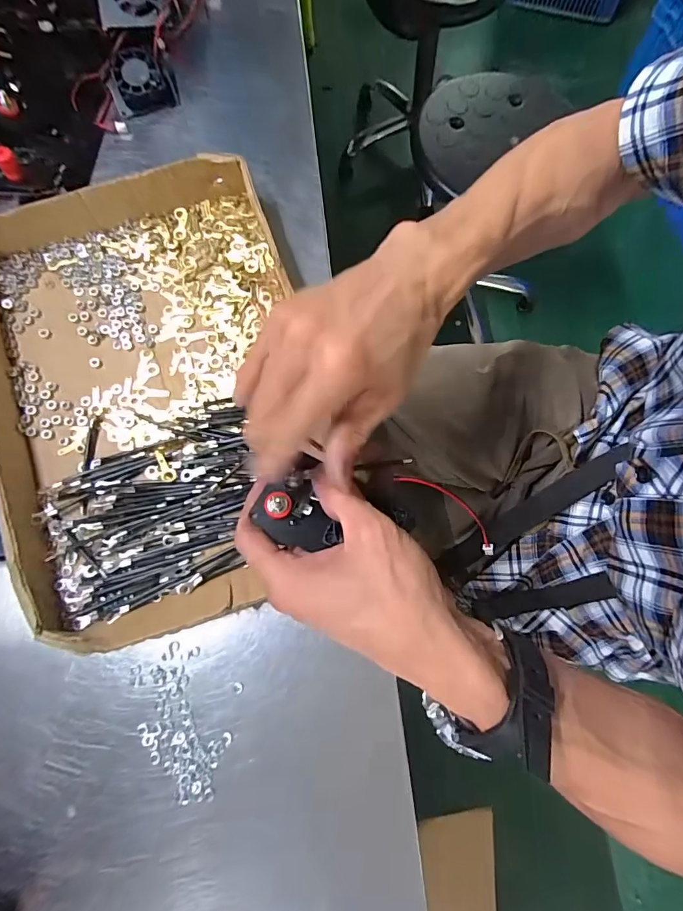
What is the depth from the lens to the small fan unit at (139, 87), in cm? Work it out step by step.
Opposite edges: (144, 46), (144, 115)
Physical size across the view ≈ 6.3 cm
Apparent size = 115 − 46 = 69 px
Focal length ≈ 430 px
Depth = focal length × physical size / apparent size = 430 × 6.3 / 69 = 39.3 cm
